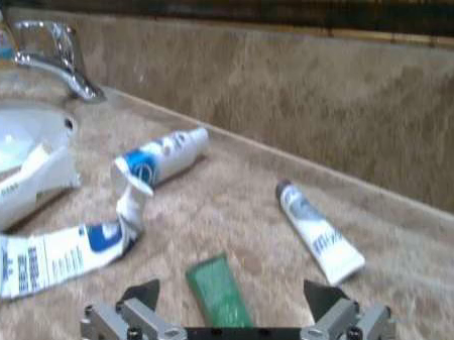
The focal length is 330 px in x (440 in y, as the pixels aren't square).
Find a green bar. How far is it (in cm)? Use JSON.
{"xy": [218, 291], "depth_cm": 24.4}
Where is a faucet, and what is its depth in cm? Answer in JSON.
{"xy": [57, 62], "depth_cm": 68.8}
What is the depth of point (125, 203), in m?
0.313
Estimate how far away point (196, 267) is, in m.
0.272
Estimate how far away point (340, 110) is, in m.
0.397
